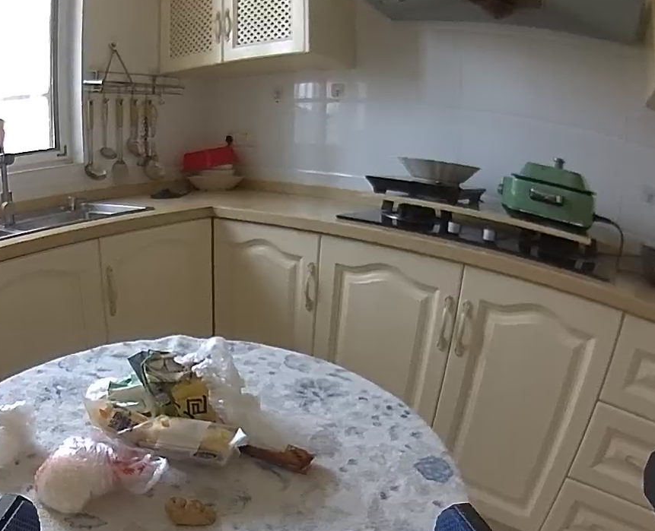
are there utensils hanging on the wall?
yes, several utensils hang from a rack beside the window.
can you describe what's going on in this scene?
it's a kitchen with cream cabinets, a sink by the window and a stove along the tiled wall. in front is a round table with a floral cloth, with plastic bags, wrappers and a few other bits lying on it. utensils hang from a rack near the window.
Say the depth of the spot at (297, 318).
~1.38 meters
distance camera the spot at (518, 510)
~1.09 meters
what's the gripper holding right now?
nothing that i can see
